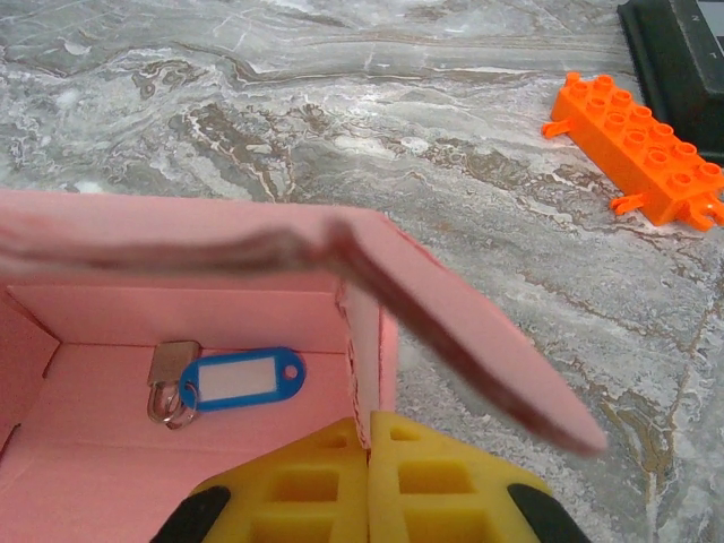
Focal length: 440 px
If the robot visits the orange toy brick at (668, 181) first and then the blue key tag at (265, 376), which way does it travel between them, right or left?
Left
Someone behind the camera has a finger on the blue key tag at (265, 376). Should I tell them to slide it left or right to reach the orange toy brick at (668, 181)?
Right
